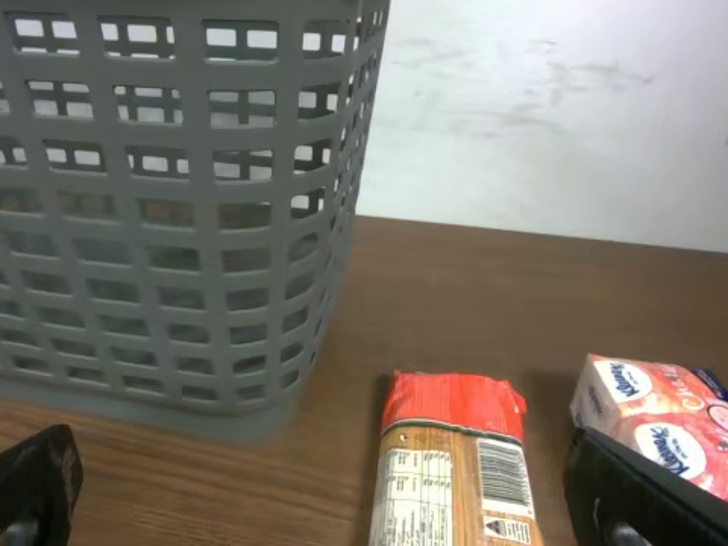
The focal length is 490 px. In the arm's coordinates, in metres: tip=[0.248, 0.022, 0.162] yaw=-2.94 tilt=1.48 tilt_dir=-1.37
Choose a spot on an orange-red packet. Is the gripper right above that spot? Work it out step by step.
Orange-red packet: pixel (457, 454)
Spot straight below the gripper: below the image
Gap right in the image ≈ 0.078 m
Gap up in the image ≈ 0.122 m
Image right, in the arm's axes = (cos(yaw), sin(yaw)) = (cos(-2.94), sin(-2.94)) = (-0.980, -0.200)
Image up, in the arm's axes = (-sin(yaw), cos(yaw)) = (0.200, -0.980)
Move = gap right · image right + gap up · image up = 0.078 · (-0.980, -0.200) + 0.122 · (0.200, -0.980) = (-0.052, -0.135) m
New position = tip + move = (0.248, 0.022) + (-0.052, -0.135) = (0.196, -0.113) m
Length of the move = √((-0.052)² + (-0.135)²) = 0.145 m
Lined up (within 0.02 m)? 0.145 ≥ 0.02, so no
